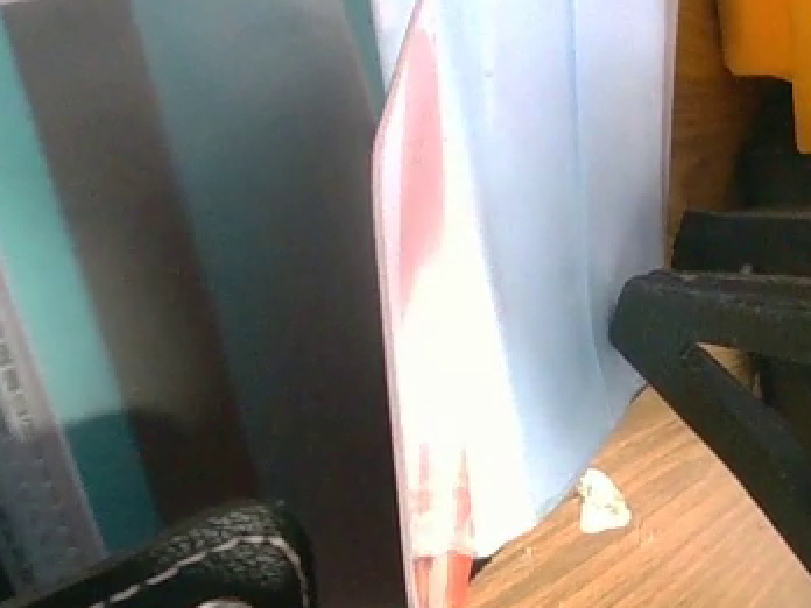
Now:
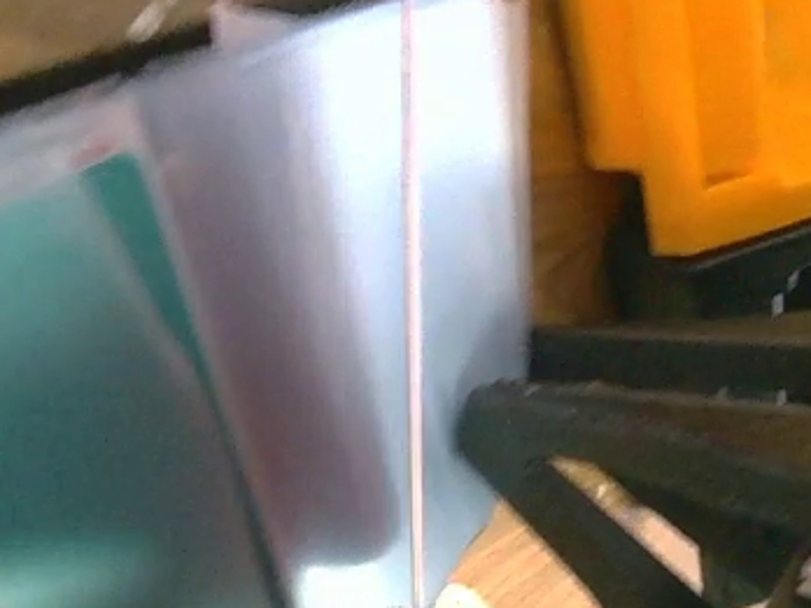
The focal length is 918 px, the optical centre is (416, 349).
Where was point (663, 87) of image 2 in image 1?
out of view
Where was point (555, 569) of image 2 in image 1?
[689, 469]
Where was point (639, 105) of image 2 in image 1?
out of view
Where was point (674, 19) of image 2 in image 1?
out of view
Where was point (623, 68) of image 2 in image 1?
out of view
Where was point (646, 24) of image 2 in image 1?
out of view
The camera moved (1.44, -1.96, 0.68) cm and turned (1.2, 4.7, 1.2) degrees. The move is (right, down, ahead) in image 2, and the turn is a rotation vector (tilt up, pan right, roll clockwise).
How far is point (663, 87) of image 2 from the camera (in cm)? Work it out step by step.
Same point in image 1: out of view, so can't triangulate
Depth by eye ≈ 17.7 cm
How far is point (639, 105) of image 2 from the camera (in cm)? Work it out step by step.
Same point in image 1: out of view, so can't triangulate
Depth by eye ≈ 18.5 cm
